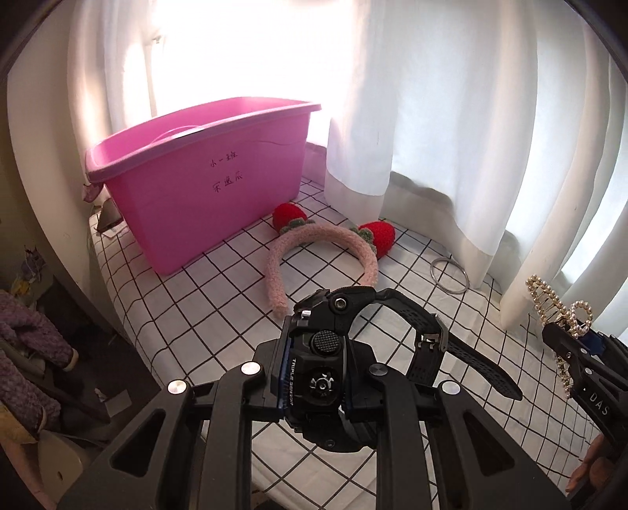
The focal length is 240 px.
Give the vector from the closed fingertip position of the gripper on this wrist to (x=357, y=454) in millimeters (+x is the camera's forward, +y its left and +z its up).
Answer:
(42, -41, -146)

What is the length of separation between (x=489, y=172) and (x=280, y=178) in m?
0.316

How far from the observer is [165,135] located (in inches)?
14.08

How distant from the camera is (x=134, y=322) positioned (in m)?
0.250

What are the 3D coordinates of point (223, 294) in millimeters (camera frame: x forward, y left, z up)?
(296, 118, -40)

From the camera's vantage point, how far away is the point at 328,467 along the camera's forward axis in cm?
16.3

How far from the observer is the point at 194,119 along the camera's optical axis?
0.389 meters

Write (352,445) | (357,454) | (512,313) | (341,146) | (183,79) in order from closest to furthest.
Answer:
(352,445) → (357,454) → (512,313) → (341,146) → (183,79)

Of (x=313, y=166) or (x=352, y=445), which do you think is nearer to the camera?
(x=352, y=445)

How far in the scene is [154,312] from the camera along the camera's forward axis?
0.864 feet

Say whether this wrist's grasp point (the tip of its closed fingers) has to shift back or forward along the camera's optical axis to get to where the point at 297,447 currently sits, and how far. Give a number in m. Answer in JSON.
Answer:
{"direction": "forward", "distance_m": 0.046}

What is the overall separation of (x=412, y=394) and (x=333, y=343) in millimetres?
36

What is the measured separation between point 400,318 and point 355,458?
17.7 centimetres

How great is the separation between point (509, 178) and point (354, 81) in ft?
0.767

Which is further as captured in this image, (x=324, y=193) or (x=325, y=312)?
(x=324, y=193)

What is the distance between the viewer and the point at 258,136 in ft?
0.939

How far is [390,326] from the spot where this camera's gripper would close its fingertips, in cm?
17.9

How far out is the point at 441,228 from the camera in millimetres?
376

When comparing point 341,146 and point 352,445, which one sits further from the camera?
point 341,146

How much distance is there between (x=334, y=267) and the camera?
0.339 metres

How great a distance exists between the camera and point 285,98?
1.204ft

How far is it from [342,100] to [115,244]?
47.1cm

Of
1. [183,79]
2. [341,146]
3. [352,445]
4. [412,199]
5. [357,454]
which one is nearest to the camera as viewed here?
[352,445]

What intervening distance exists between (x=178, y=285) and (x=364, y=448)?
0.302 metres

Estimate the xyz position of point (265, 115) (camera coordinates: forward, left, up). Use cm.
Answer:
(25.9, 6.1, 18.6)

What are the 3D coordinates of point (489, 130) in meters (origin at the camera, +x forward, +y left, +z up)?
(0.204, -0.217, 0.164)

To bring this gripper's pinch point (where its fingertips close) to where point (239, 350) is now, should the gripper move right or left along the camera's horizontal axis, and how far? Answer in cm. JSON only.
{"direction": "left", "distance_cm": 8.1}
